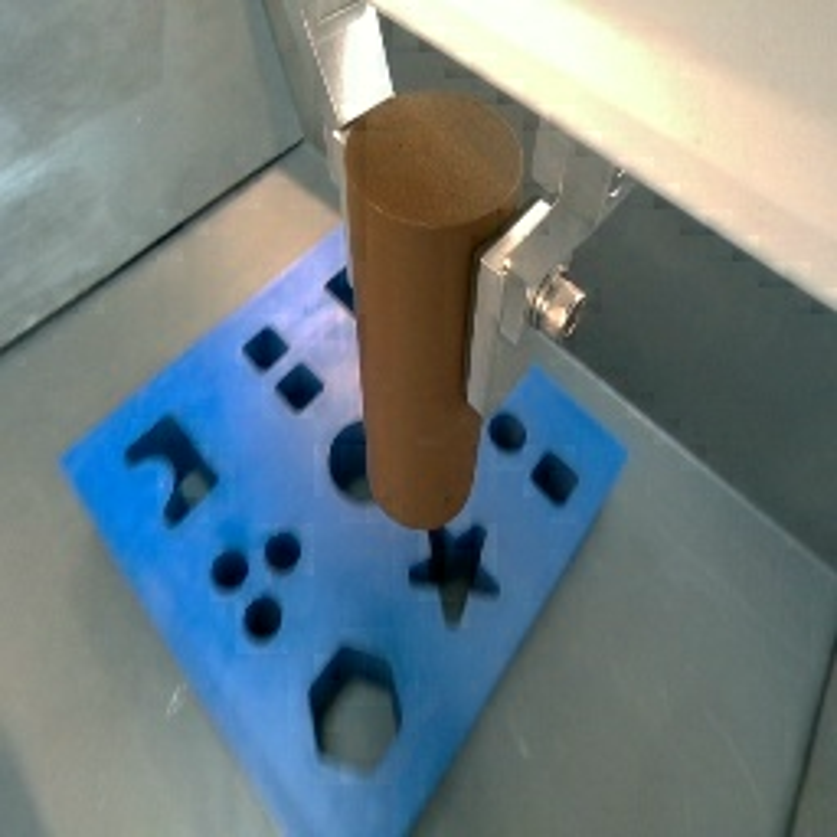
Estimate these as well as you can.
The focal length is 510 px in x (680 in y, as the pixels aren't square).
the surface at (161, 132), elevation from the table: 4 cm
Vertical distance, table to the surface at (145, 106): 5 cm
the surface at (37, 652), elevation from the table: 0 cm
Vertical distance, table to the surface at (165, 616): 5 cm
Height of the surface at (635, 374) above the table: 2 cm
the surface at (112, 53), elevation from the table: 8 cm
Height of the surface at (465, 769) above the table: 0 cm
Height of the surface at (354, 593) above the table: 5 cm
